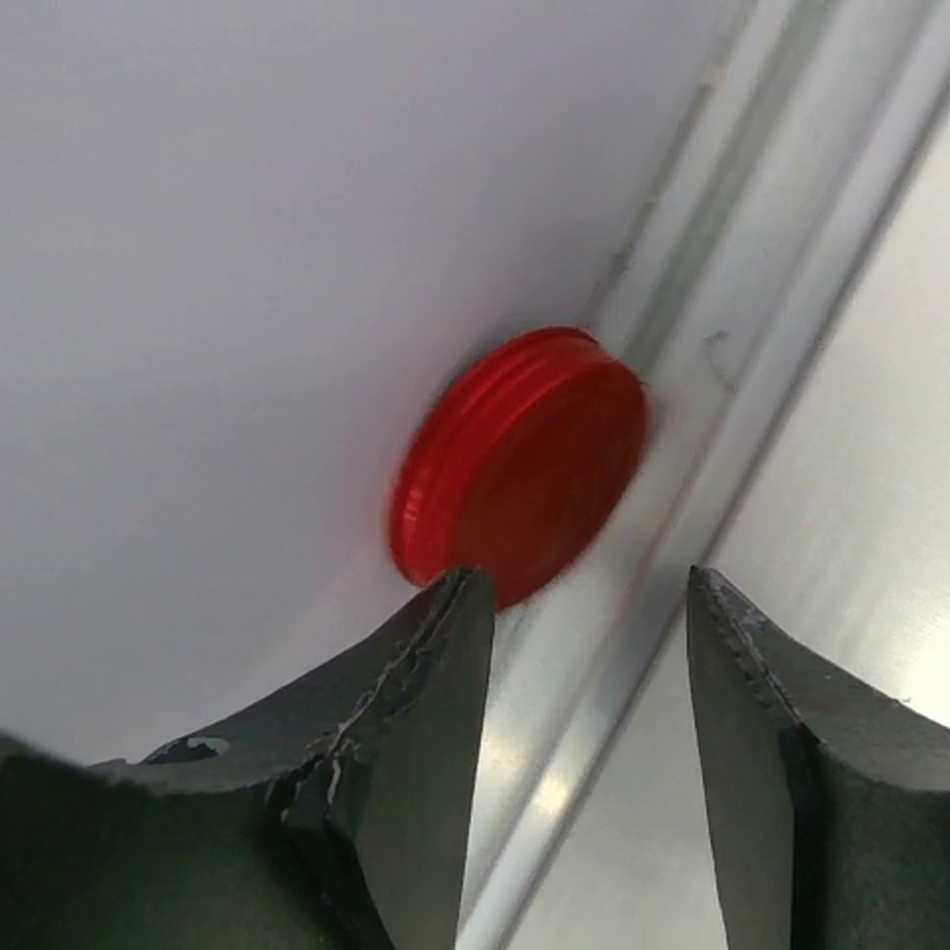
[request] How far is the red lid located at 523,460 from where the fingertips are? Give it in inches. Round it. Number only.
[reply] 1
